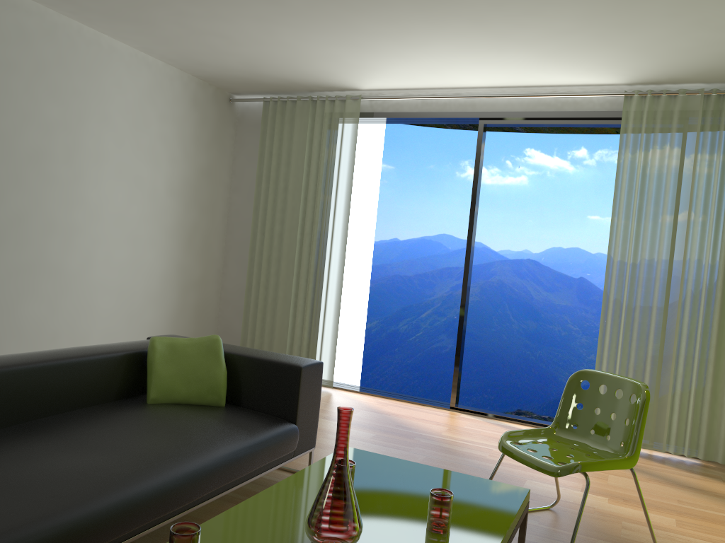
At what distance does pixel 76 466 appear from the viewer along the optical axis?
216 cm

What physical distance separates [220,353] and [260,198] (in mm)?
2858

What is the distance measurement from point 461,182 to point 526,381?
371 cm

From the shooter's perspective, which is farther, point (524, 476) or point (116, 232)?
point (116, 232)

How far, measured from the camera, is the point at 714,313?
171 inches

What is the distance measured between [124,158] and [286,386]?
270 centimetres

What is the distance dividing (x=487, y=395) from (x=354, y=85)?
7.39 meters

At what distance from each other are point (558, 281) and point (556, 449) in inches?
330

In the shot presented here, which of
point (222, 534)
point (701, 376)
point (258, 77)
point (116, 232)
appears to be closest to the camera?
point (222, 534)

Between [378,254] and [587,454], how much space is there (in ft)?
28.2

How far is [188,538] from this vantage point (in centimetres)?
154

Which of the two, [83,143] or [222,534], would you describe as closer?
[222,534]

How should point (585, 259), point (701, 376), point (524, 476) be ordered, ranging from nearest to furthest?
point (524, 476), point (701, 376), point (585, 259)

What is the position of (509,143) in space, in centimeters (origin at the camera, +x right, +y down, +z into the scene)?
(261, -227, 1114)

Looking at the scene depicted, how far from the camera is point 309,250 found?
18.6 feet

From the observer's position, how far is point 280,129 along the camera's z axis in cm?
580

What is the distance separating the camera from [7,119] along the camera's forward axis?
3.98 metres

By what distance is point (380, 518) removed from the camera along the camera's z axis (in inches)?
80.2

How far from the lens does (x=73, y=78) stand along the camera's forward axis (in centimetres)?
440

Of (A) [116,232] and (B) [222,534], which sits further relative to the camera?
(A) [116,232]

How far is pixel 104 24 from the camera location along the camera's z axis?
438cm

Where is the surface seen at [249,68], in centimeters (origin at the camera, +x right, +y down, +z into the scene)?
(-92, -165, 510)

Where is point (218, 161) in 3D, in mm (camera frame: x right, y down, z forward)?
(-1364, -1042, 5945)
